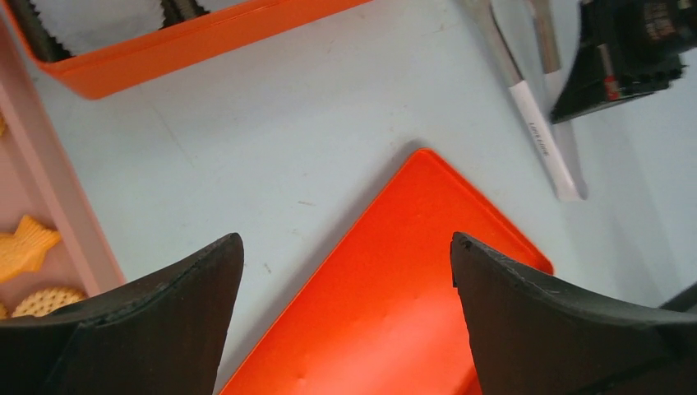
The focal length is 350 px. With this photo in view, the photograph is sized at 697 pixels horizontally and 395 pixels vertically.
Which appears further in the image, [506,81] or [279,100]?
[506,81]

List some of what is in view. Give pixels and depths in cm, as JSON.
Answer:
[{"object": "cookies", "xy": [25, 245], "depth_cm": 24.5}, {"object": "orange lid", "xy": [412, 280], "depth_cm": 34.2}]

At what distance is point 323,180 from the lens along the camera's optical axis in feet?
1.09

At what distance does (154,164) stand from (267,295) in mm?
148

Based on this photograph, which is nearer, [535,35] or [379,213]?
[379,213]

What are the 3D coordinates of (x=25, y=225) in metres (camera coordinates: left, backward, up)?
(0.232, -0.249, -0.019)

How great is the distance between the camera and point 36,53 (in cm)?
23.5

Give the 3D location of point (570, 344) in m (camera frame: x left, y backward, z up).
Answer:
(-0.043, -0.069, -0.029)

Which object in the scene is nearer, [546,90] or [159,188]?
[159,188]

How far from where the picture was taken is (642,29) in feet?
0.92

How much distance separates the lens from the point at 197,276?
10.4cm

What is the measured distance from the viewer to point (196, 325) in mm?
104

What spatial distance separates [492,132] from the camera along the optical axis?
379mm

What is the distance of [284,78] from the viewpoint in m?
0.33

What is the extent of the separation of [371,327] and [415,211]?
118 mm

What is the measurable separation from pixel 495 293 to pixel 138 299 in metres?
0.10

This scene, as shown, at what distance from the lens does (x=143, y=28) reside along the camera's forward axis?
28.7 cm

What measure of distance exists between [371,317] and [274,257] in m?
0.11
